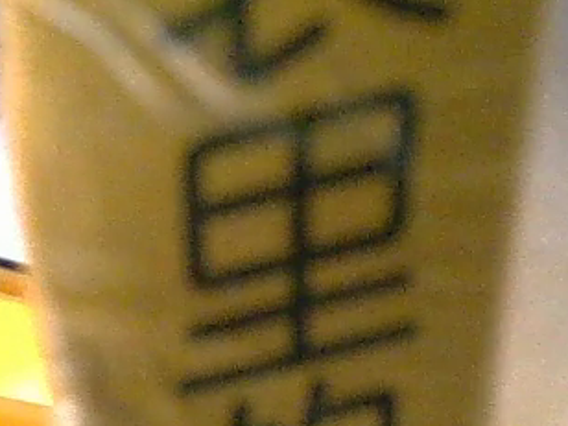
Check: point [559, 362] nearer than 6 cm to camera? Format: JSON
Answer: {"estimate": false}
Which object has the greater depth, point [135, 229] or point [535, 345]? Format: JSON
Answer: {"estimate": "point [535, 345]"}
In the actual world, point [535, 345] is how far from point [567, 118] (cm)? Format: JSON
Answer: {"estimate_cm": 4.0}
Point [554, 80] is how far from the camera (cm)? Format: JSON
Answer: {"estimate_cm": 11.0}
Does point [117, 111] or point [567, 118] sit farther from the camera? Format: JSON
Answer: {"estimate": "point [567, 118]"}
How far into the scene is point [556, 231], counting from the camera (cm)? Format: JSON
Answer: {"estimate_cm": 11.7}
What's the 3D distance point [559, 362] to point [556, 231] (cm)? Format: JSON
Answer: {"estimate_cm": 2.4}
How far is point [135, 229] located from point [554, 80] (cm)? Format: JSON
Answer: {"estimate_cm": 9.0}
